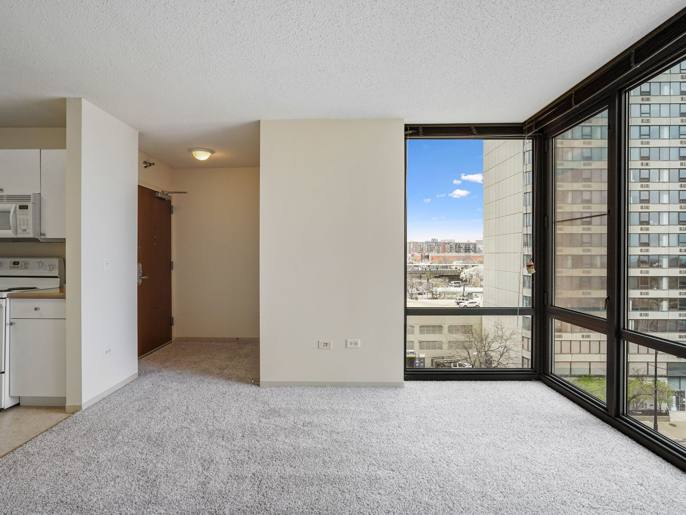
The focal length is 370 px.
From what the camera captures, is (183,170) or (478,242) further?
(183,170)

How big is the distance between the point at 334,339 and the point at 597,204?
2.48m

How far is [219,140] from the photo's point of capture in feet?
13.6

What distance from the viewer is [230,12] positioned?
1.96 meters

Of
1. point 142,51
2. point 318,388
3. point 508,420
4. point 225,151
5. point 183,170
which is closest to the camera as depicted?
point 142,51

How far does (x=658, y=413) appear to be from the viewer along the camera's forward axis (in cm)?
250

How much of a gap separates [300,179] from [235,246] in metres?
2.23

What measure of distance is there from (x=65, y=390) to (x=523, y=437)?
11.6 ft

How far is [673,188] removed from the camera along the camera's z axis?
93.4 inches

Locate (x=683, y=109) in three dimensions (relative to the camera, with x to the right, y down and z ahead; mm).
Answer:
(2016, -875, 2299)

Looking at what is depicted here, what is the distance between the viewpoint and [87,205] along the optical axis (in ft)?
9.79

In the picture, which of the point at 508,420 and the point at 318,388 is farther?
the point at 318,388

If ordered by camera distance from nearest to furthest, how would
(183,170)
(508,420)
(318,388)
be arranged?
(508,420)
(318,388)
(183,170)

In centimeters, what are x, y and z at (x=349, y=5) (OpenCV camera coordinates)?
(3, -130, 194)

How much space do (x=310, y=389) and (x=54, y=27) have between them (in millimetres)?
3214

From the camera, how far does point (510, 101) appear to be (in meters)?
3.27

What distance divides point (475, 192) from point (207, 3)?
116 inches

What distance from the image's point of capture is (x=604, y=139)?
2971 mm

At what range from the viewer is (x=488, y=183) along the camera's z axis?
154 inches

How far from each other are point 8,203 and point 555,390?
5.17m

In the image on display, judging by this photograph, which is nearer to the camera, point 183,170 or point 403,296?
point 403,296

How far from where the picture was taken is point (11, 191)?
3.14 m

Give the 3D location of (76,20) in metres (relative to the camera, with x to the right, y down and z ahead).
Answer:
(-1.46, -1.29, 1.98)
